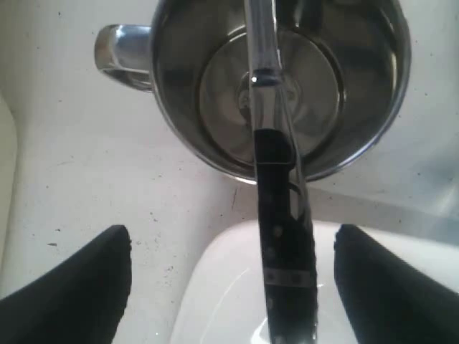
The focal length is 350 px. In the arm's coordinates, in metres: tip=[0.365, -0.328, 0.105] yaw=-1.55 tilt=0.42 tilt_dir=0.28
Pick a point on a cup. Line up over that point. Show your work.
Cup: at (215, 93)
Where the gripper would land: (242, 230)
Gap right in the image ≈ -0.016 m
Gap up in the image ≈ 0.069 m
Image right, in the arm's axes = (cos(yaw), sin(yaw)) = (cos(-1.55), sin(-1.55)) = (0.021, -1.000)
Image up, in the arm's axes = (-sin(yaw), cos(yaw)) = (1.000, 0.021)
Move = gap right × image right + gap up × image up = -0.016 × (0.021, -1.000) + 0.069 × (1.000, 0.021) = (0.069, 0.017) m
Target = tip + move = (0.365, -0.328) + (0.069, 0.017) = (0.434, -0.311) m
Length of the move = √(0.069² + 0.017²) = 0.071 m
Lined up before the move (within 0.02 m)? 0.071 ≥ 0.02, so no
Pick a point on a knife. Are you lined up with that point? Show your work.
Knife: at (281, 216)
Where the gripper would land: (242, 230)
Gap right in the image ≈ 0.015 m
Gap up in the image ≈ 0.014 m
Image right, in the arm's axes = (cos(yaw), sin(yaw)) = (cos(-1.55), sin(-1.55)) = (0.021, -1.000)
Image up, in the arm's axes = (-sin(yaw), cos(yaw)) = (1.000, 0.021)
Move = gap right × image right + gap up × image up = 0.015 × (0.021, -1.000) + 0.014 × (1.000, 0.021) = (0.014, -0.015) m
Target = tip + move = (0.365, -0.328) + (0.014, -0.015) = (0.379, -0.343) m
Length of the move = √(0.014² + (-0.015)²) = 0.021 m
Lined up (within 0.02 m)? 0.021 ≥ 0.02, so no
